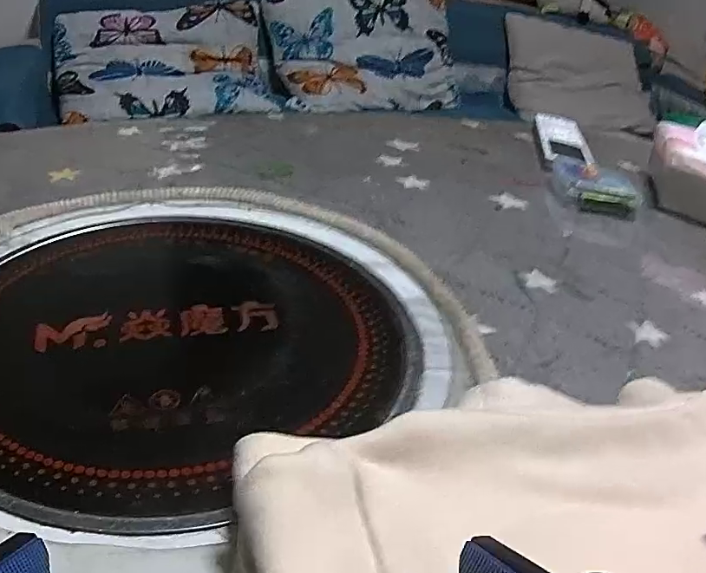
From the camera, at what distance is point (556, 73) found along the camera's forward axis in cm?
220.4

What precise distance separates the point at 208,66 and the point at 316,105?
0.332 meters

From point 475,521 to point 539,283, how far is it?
203mm

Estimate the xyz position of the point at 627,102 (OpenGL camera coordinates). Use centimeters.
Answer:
(105.3, 72.1, -224.1)

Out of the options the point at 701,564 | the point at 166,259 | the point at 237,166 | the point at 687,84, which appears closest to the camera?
the point at 701,564

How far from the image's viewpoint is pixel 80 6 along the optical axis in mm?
1729

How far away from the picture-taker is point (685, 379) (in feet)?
0.975

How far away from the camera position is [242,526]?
0.172 metres

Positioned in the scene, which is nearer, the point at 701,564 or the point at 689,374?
the point at 701,564

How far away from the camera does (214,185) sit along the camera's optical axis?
0.432 metres

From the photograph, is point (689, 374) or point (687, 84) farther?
point (687, 84)

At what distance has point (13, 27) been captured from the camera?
1.793 meters

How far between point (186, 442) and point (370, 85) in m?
1.877

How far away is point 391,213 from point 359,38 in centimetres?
170.8

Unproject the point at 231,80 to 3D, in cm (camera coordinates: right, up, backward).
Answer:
(-33.2, 60.3, -178.0)

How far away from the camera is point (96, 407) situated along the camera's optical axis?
23.8 cm

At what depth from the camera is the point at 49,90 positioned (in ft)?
5.329

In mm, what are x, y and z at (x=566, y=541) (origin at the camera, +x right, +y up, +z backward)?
(68, -75, -179)

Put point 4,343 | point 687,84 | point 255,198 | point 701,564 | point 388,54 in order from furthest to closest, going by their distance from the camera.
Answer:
point 687,84 → point 388,54 → point 255,198 → point 4,343 → point 701,564

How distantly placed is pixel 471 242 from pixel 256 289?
0.468ft

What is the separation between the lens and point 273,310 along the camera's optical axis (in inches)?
12.34

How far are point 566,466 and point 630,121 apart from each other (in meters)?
2.319

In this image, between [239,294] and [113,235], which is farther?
[113,235]
